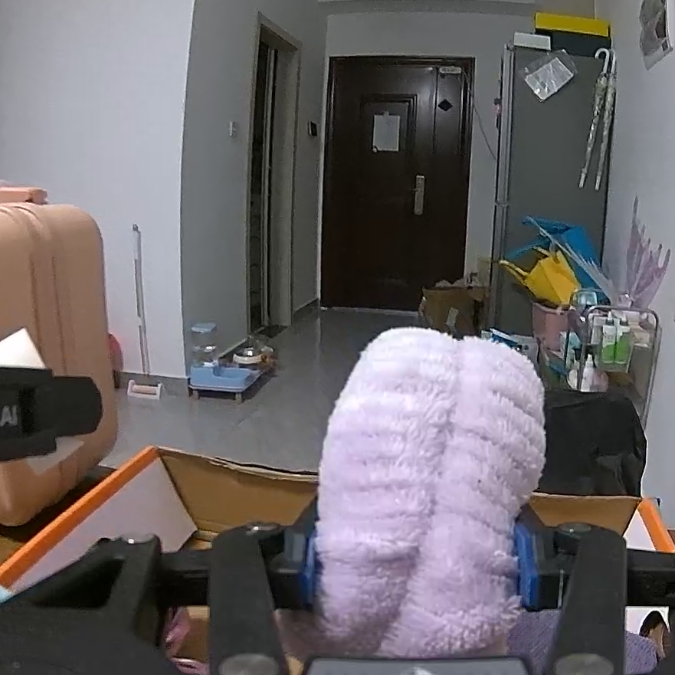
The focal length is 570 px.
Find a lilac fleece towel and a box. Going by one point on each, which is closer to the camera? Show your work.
Lilac fleece towel: at (432, 459), depth: about 11.5 cm
Box: at (181, 497), depth: about 36.8 cm
Depths: 11.5 < 36.8
Closer to the camera: lilac fleece towel
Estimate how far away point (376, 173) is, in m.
4.404
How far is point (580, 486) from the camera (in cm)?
101.8
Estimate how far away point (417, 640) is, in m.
0.096
